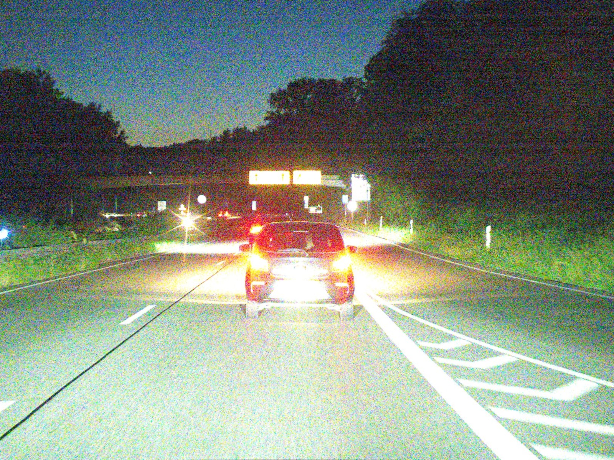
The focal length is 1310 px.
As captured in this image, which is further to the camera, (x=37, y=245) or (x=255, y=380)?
(x=37, y=245)

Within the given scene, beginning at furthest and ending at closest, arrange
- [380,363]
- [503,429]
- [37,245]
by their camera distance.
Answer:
[37,245] > [380,363] > [503,429]

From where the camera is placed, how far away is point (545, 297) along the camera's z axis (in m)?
24.9

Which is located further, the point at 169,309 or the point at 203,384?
the point at 169,309

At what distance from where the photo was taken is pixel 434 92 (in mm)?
78184

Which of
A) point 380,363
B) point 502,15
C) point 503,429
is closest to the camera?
point 503,429

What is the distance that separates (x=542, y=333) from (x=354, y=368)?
17.2 ft

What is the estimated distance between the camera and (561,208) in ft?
157

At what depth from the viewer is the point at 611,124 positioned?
124 feet

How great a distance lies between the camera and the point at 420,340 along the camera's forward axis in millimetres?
16829

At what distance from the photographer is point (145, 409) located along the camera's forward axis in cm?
1035

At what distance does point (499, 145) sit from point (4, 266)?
28.0m

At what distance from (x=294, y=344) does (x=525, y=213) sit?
38.4m

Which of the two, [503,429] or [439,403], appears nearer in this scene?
[503,429]

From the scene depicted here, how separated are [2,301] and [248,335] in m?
7.90

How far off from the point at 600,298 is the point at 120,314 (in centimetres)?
930

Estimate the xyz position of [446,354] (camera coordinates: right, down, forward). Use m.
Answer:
(1.62, 1.43, 15.28)

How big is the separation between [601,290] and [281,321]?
388 inches

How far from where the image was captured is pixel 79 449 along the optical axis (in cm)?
854

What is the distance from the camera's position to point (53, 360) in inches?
544

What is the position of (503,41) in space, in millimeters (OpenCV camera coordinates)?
(6368, -6083, 42695)

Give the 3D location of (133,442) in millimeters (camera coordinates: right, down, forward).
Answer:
(-1169, 1423, 8849)

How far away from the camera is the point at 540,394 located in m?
11.8
